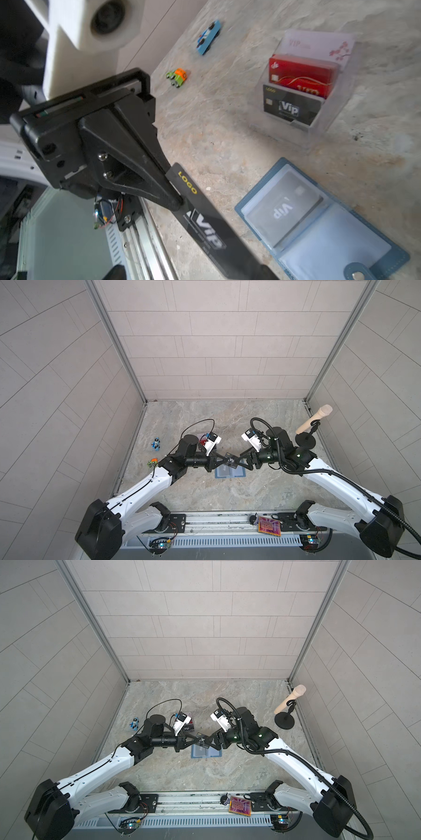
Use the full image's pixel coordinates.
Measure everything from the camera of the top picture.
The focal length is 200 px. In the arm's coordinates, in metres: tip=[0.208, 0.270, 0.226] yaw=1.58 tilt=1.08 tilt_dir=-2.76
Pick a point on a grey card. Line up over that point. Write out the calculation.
Grey card: pixel (286, 210)
Where the gripper would land: (227, 278)
Offset right in the image ~ 0.027 m
Offset up in the image ~ 0.073 m
Image right, in the arm's axes = (cos(yaw), sin(yaw)) = (cos(1.58), sin(1.58)) = (-0.009, 1.000)
Image up, in the arm's axes = (-sin(yaw), cos(yaw)) = (-1.000, -0.009)
Move = offset right * image right + offset up * image up = 0.027 * (-0.009, 1.000) + 0.073 * (-1.000, -0.009) = (-0.073, 0.026) m
Goal = tip + move = (0.208, 0.270) + (-0.073, 0.026) = (0.135, 0.296) m
Length of the move = sqrt((-0.073)**2 + 0.026**2) = 0.077 m
Already lined up (within 0.02 m)? 0.077 >= 0.02, so no
